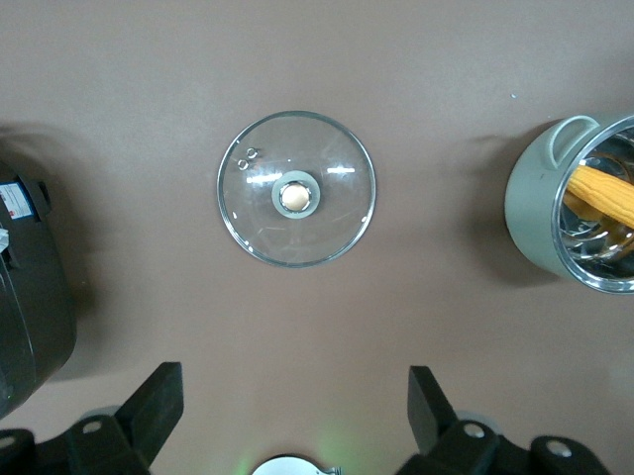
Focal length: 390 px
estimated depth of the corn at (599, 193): 51 cm
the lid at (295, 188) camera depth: 53 cm
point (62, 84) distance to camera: 54 cm
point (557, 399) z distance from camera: 70 cm
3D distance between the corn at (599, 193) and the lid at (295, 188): 41 cm
